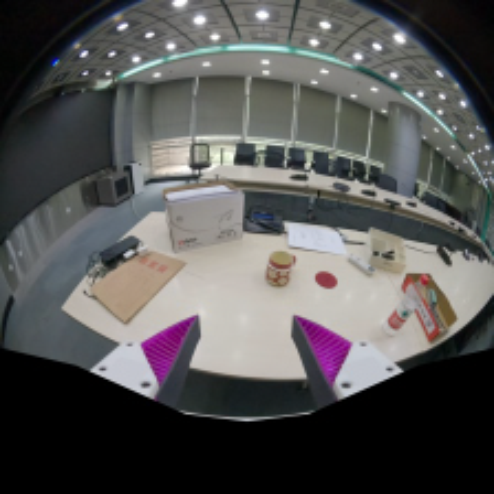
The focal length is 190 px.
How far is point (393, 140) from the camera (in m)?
3.006
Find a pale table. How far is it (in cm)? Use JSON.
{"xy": [232, 309], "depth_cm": 54.6}
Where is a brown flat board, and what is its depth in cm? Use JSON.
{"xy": [137, 283], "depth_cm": 58.8}
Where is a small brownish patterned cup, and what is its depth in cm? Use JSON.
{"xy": [281, 265], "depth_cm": 59.5}
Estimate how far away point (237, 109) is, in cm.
416.0
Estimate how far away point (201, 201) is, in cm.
69.9
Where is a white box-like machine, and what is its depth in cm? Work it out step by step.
Position in the image: (203, 215)
Endpoints: (167, 222), (244, 211)
Size in pixels = √((244 − 167)² + (222 − 211)²) = 78 px
Actual size ≈ 31.8 cm
Distance = focal length × actual size ÷ size in pixels = 190 × 31.8 ÷ 78 = 77.5 cm
